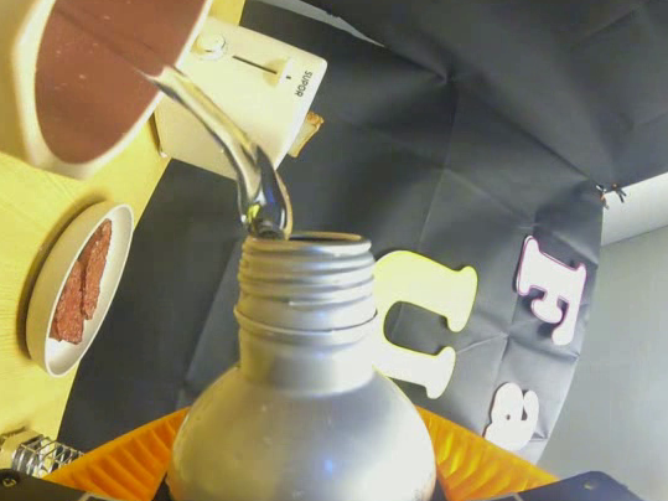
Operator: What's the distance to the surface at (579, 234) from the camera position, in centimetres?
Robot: 118.7 cm.
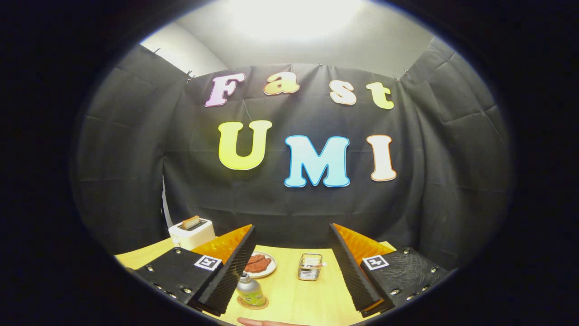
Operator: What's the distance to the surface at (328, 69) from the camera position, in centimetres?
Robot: 78.6 cm.
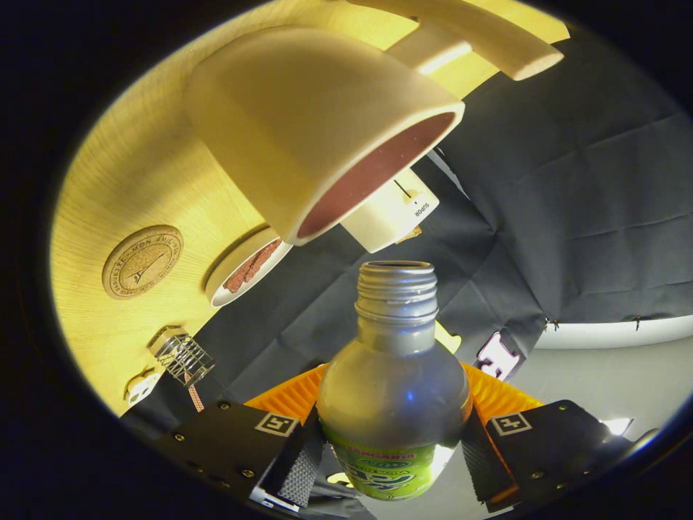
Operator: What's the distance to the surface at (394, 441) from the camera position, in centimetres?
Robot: 5.9 cm.
